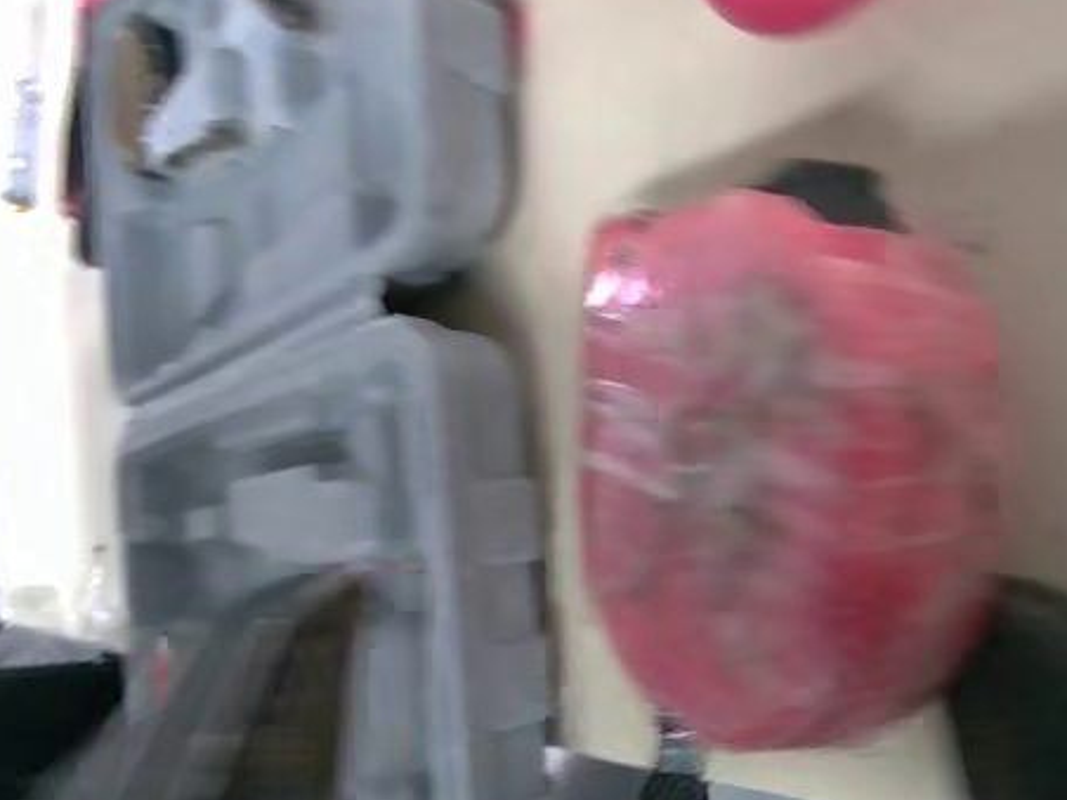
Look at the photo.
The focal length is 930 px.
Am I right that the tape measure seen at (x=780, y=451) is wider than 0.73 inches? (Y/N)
Y

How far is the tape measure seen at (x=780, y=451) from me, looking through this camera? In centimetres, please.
It's 8.1 centimetres away.

